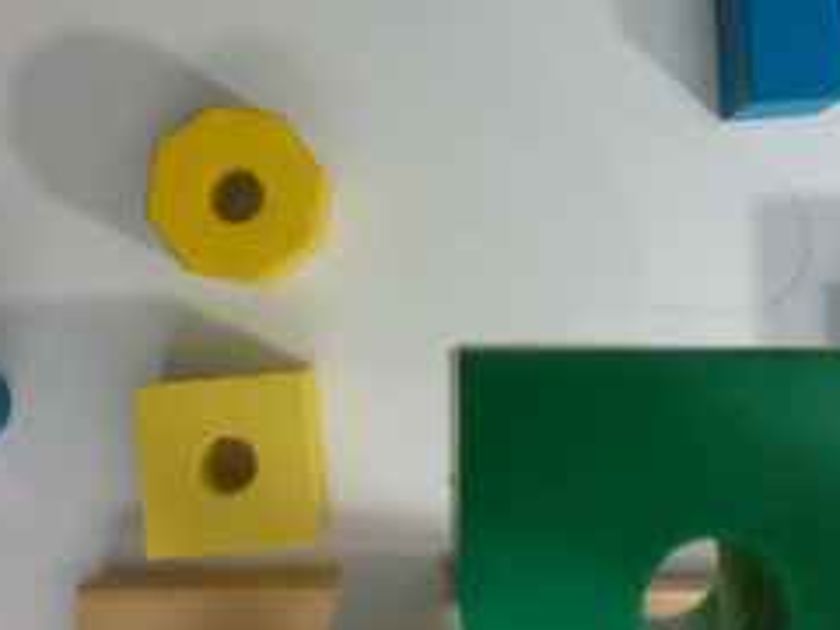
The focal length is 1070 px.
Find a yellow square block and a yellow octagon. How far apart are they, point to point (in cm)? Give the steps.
Yellow square block: pixel (229, 446), depth ≈ 33.5 cm
Yellow octagon: pixel (239, 197), depth ≈ 33.5 cm
Offset across the image ≈ 7.8 cm
Depth offset = 33.5 - 33.5 = 0.0 cm
Total distance = √(offset across the image² + depth offset²) = √(7.8² + 0.0²) = 7.8 cm
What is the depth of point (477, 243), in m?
0.339
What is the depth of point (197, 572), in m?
0.337
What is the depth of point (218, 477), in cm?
32.3
